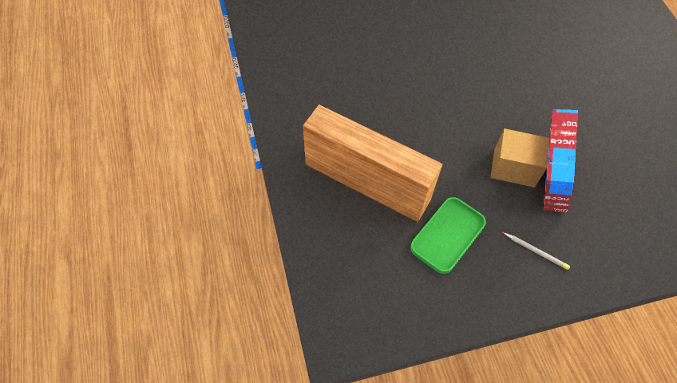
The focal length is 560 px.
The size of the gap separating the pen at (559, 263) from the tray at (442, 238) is 3.0 centimeters.
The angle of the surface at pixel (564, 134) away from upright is 75 degrees.
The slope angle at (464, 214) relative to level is 0 degrees.
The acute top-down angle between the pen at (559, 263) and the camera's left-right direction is 33 degrees.
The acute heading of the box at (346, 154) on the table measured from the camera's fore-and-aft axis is 61 degrees.
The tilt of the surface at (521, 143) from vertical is 90 degrees.
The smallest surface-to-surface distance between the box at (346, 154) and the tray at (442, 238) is 1.4 centimeters.
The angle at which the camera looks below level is 61 degrees.
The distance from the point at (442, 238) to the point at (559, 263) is 18.7 centimeters.
